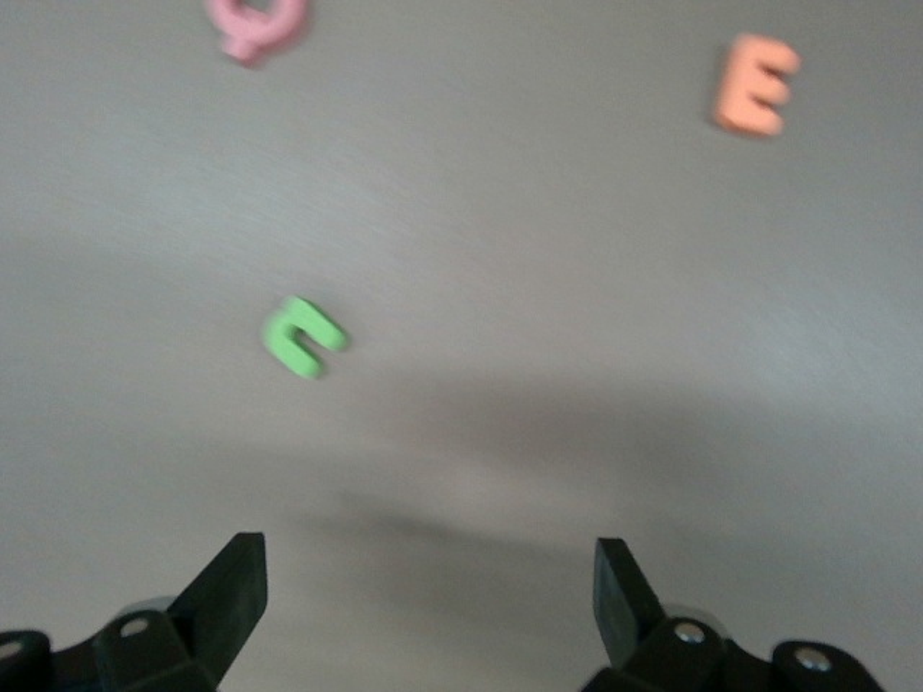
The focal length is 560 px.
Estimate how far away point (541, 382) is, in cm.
21.7
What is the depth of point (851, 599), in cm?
22.5
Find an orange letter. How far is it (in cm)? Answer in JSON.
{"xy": [757, 58], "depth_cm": 20.3}
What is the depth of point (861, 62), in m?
0.209
